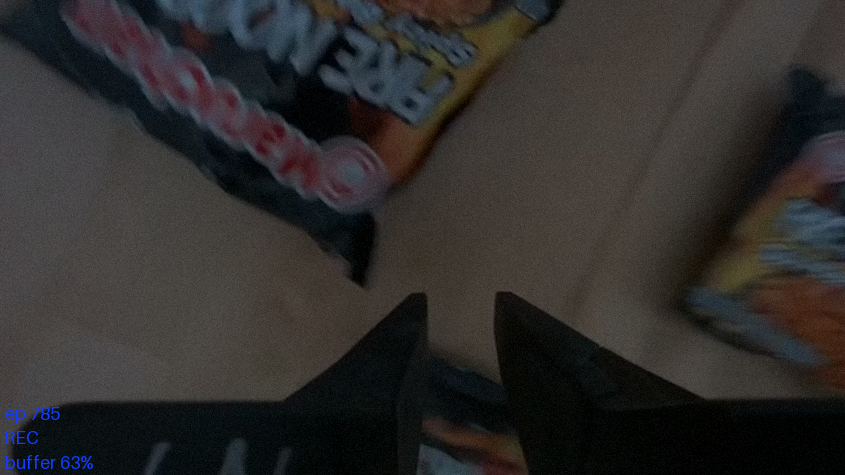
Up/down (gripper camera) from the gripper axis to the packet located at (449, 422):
Down.
